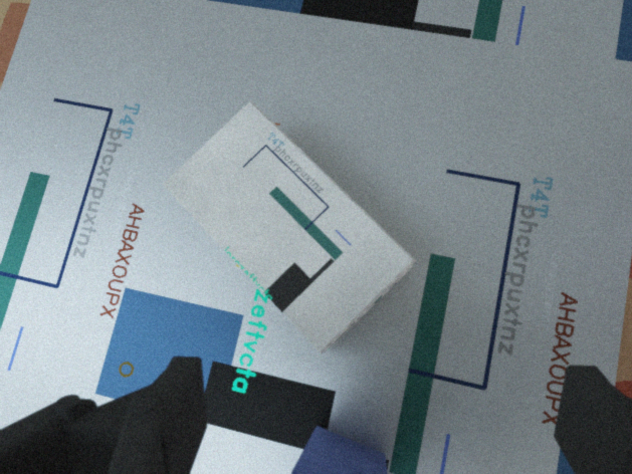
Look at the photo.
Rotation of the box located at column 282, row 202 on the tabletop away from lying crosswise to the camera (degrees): 46 degrees
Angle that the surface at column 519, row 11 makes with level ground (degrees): 0 degrees
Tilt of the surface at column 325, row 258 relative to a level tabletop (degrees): 0 degrees
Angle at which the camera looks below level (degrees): 78 degrees
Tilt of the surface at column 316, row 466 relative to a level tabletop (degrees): 90 degrees
